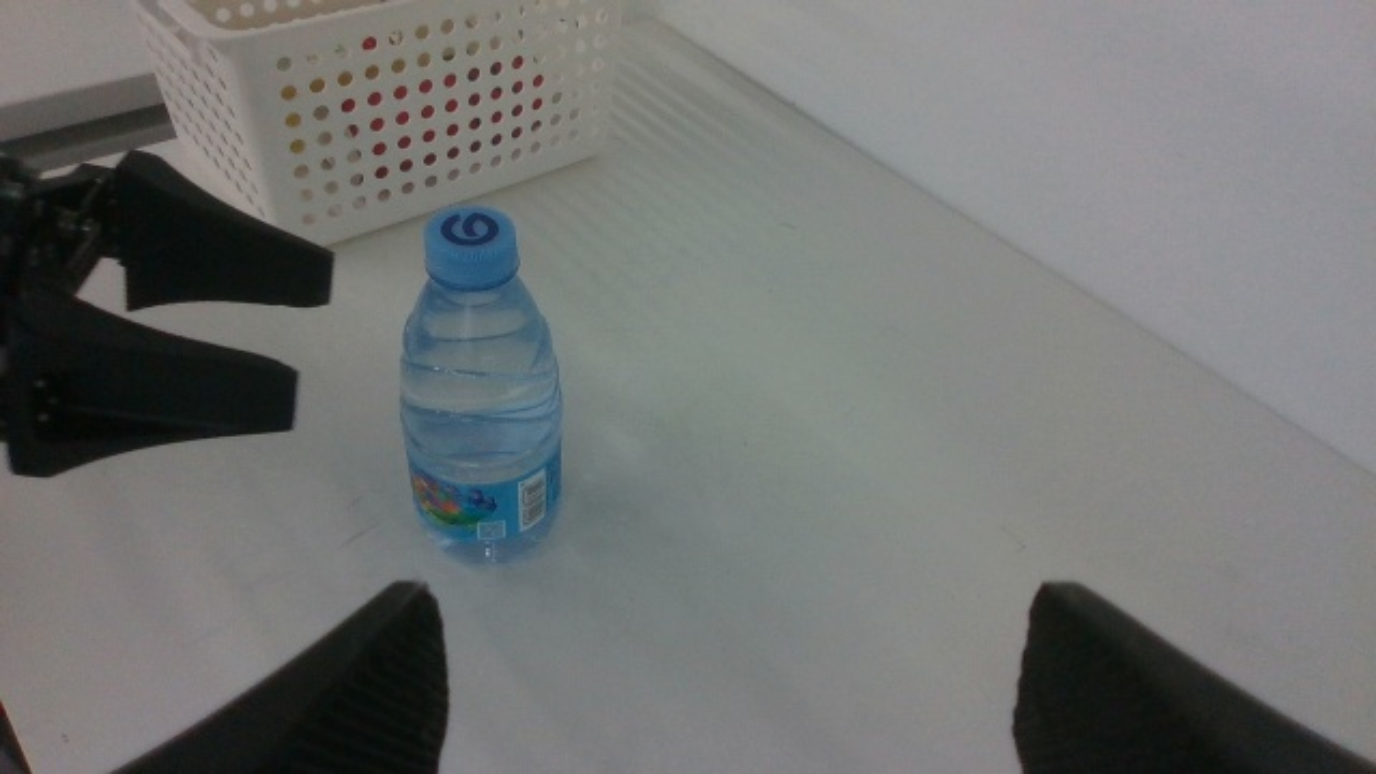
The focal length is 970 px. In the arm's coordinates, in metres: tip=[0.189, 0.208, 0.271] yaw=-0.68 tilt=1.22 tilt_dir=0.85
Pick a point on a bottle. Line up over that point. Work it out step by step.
Bottle: pixel (484, 409)
Going straight down, the gripper lands: below the image
Offset right in the image ≈ -0.067 m
Offset up in the image ≈ 0.203 m
Image right, in the arm's axes = (cos(yaw), sin(yaw)) = (cos(-0.68), sin(-0.68)) = (0.778, -0.629)
Image up, in the arm's axes = (-sin(yaw), cos(yaw)) = (0.629, 0.778)
Move = offset right * image right + offset up * image up = -0.067 * (0.778, -0.629) + 0.203 * (0.629, 0.778) = (0.076, 0.200) m
Target = tip + move = (0.189, 0.208) + (0.076, 0.200) = (0.265, 0.408) m
Distance to move = sqrt(0.076^2 + 0.200^2) = 0.214 m
Lined up to begin with (within 0.02 m)? 0.214 >= 0.02, so no
